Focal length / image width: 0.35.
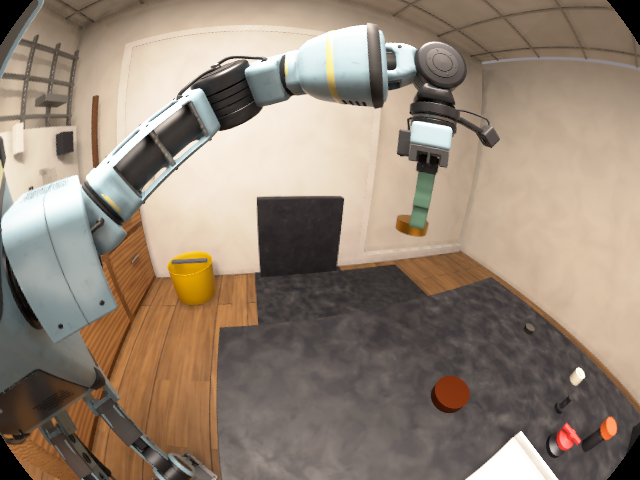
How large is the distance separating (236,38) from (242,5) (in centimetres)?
41.4

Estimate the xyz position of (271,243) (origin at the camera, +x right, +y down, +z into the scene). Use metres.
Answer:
(-0.236, 0.017, 1.081)

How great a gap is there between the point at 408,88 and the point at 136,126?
2.457 m

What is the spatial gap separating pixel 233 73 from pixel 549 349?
937 mm

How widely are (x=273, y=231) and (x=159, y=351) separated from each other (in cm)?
110.2

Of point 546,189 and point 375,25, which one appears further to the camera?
point 546,189

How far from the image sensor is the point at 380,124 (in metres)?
1.848

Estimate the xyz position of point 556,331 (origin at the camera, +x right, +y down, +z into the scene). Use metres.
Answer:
(0.762, 0.295, 0.391)

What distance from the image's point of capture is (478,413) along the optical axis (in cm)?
25.5

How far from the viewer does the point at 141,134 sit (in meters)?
0.186

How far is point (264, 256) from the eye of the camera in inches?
43.27

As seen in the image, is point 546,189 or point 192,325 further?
point 546,189

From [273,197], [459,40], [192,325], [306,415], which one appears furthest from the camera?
[459,40]

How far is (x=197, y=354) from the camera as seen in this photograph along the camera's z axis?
112.3cm

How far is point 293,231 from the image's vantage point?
108.7cm

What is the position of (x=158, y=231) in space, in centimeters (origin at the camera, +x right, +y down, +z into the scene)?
(-140.2, -7.4, 161.1)

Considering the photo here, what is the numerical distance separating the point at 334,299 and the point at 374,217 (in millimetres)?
1405

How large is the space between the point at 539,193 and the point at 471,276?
1251 mm

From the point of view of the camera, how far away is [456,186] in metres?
2.390

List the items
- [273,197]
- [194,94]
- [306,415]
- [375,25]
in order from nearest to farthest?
[375,25]
[194,94]
[306,415]
[273,197]

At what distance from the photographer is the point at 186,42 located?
3.422 feet

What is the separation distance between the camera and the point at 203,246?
1791 mm
